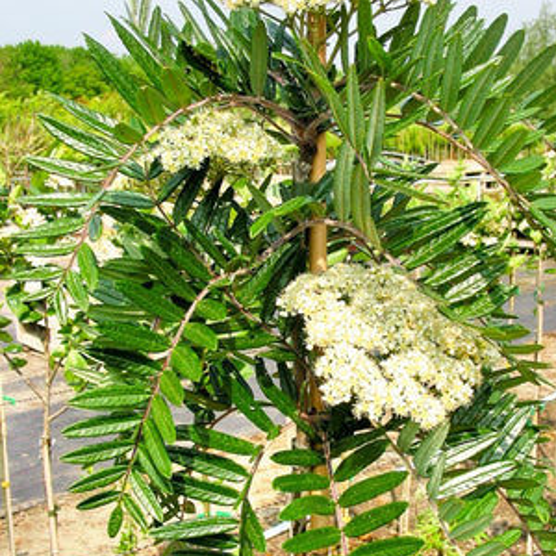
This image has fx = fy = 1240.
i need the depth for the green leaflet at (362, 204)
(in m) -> 0.691 meters
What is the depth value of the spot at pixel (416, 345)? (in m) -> 0.739 meters
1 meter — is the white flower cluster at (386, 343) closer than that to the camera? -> yes
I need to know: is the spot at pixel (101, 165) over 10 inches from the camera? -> yes
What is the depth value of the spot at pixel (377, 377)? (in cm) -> 72.4 centimeters
